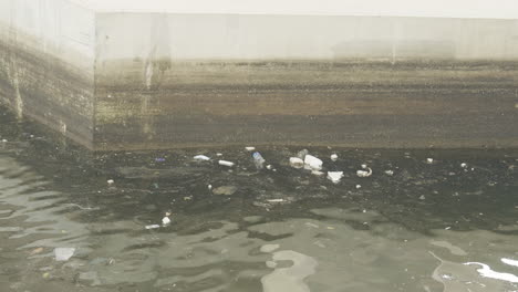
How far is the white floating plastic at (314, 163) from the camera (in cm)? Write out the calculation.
Edge pixels: (304, 158), (322, 166)
Physical size ≈ 23.5 cm
Size in the image = √((322 - 304)² + (166 - 158)²) = 20 px
Focal length ≈ 740 px
Distance = focal length × physical size / size in the image = 740 × 23.5 / 20 = 869.5 cm
